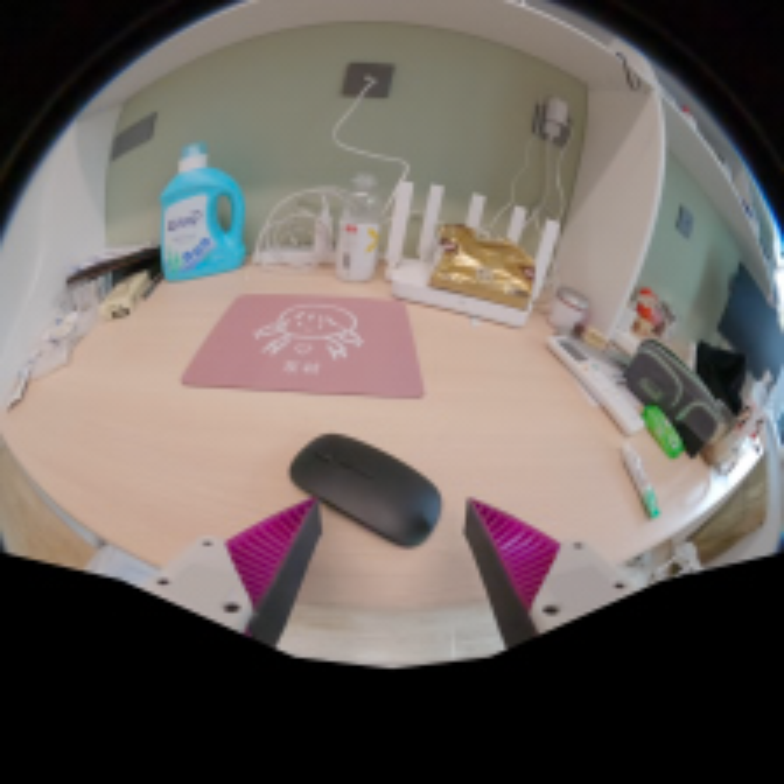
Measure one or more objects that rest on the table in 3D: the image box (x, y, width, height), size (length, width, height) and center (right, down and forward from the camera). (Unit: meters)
1. black computer mouse: [290, 434, 151, 112]; [0.107, 0.050, 0.023]; [-0.018, 0.068, 0.208] m

